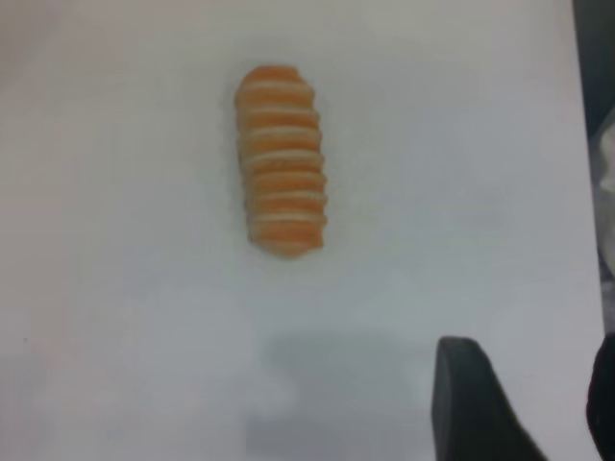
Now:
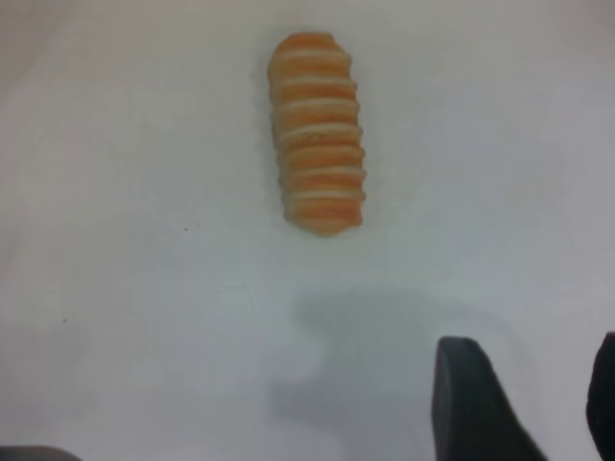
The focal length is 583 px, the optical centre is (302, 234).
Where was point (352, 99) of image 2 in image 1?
[314, 128]
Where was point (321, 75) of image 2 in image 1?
[285, 105]
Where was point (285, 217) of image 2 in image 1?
[249, 240]
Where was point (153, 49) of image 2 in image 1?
[123, 77]
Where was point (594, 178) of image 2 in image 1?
[542, 207]
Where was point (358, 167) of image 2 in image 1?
[320, 192]
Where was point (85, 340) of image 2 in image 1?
[46, 360]
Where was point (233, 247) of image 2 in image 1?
[198, 268]
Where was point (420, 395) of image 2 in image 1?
[379, 414]
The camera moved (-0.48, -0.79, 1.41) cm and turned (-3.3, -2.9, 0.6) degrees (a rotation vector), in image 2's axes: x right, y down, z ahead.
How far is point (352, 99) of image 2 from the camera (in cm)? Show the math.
In image 1: (314, 128)
Lens distortion: small
With the camera's turn undone = (314, 128) rotated by (3.3, 2.9, -0.6) degrees = (343, 92)
Disparity in x = 343 - 352 = -9 px, too small to triangulate
Estimated depth ~ 41.1 cm
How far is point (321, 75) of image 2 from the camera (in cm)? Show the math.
In image 1: (285, 105)
Lens distortion: small
With the camera's turn undone = (285, 105) rotated by (3.3, 2.9, -0.6) degrees = (313, 69)
Disparity in x = 313 - 321 = -8 px, too small to triangulate
Estimated depth ~ 40.4 cm
